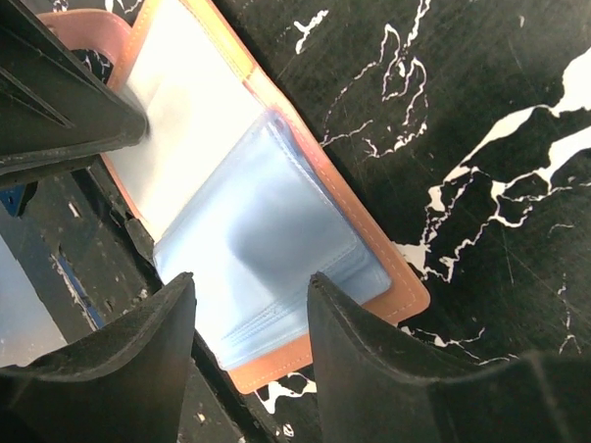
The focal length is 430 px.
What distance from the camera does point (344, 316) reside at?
0.335ft

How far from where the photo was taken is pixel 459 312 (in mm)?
140

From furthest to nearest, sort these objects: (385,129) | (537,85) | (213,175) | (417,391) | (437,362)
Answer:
1. (213,175)
2. (385,129)
3. (537,85)
4. (437,362)
5. (417,391)

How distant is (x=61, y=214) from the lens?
0.880ft

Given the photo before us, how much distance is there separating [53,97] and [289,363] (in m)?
0.141

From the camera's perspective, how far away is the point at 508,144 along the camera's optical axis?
121 millimetres

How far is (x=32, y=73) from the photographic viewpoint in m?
0.147

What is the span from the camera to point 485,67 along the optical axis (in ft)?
0.391

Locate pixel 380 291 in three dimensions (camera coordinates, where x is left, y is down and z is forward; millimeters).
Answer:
(-28, 24, 147)

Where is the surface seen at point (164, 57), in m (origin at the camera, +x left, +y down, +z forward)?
(0.055, -0.068, 0.172)

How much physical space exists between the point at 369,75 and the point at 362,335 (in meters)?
0.084

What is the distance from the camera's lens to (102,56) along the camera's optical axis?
20.2 centimetres

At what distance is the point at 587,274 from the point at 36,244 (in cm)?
31.7

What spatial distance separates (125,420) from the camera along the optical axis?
0.068 m

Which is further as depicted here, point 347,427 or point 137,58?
point 137,58

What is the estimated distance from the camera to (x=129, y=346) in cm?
8.0

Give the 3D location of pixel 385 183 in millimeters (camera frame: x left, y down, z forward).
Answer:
(-29, -12, 142)

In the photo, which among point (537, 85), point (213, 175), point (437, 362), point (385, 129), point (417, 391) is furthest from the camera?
point (213, 175)

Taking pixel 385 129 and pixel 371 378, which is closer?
pixel 371 378

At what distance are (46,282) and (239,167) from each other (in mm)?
223

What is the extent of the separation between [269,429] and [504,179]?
0.157 m

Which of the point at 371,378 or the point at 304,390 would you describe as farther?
the point at 304,390

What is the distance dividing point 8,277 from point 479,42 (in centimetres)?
37.9
